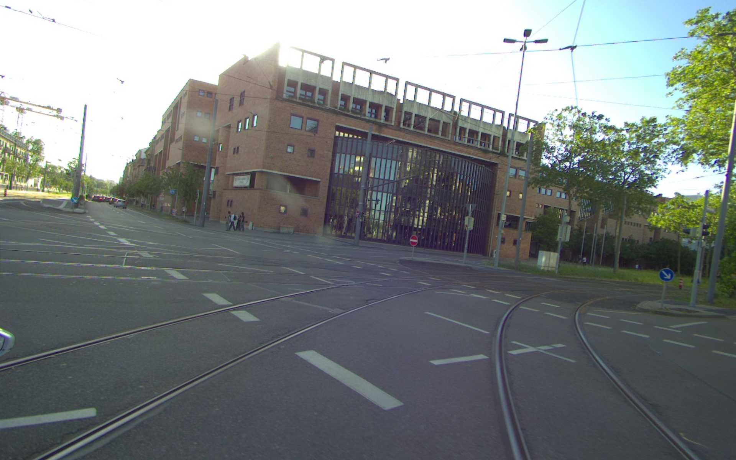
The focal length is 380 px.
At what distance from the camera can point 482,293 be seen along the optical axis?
491 inches

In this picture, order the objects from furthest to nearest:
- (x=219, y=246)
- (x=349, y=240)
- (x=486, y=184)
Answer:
(x=486, y=184) → (x=349, y=240) → (x=219, y=246)

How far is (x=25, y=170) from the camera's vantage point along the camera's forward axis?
7957 centimetres

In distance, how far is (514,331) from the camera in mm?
7158

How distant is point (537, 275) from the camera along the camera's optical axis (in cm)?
2591

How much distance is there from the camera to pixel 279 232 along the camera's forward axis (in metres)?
42.7

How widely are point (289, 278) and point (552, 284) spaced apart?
1603 cm

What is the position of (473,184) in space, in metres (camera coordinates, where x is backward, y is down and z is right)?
(-50.07, -7.16, 13.78)

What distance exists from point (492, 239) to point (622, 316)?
4389 cm

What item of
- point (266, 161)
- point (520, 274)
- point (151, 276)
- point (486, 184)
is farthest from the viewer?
point (486, 184)

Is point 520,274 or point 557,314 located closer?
point 557,314

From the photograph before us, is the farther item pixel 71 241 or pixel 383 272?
pixel 383 272

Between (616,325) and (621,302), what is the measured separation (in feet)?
24.3

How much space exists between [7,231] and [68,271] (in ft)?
22.1

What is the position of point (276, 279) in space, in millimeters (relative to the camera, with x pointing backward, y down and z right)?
(-9656, 956, -2373)

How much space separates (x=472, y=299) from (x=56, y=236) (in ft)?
43.2

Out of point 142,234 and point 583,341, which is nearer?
point 583,341

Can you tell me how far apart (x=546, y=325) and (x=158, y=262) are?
936 cm

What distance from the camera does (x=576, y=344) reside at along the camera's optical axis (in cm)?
679

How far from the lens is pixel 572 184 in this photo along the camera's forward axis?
3243 cm

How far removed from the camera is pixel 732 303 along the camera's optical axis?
18.2 m

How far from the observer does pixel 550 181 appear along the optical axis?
29.9 m

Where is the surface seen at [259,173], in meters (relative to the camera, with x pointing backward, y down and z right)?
(-42.95, -7.25, -12.50)
